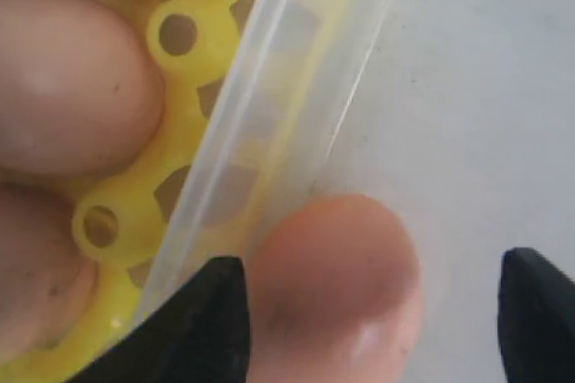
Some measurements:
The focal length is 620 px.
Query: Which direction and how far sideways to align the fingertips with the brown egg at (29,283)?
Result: 7.6 centimeters to the left.
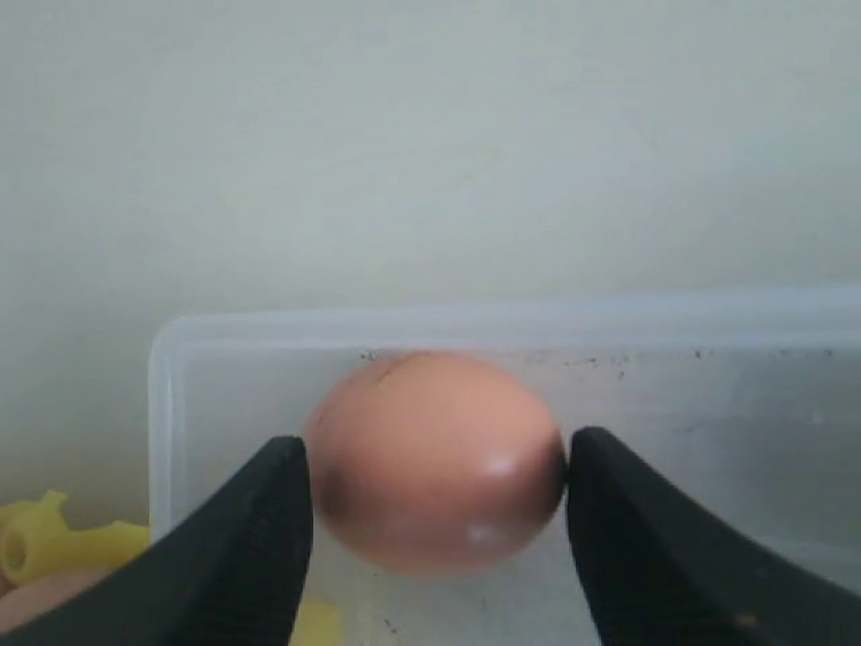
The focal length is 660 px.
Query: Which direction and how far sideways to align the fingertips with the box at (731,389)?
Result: 6.1 centimeters to the right.
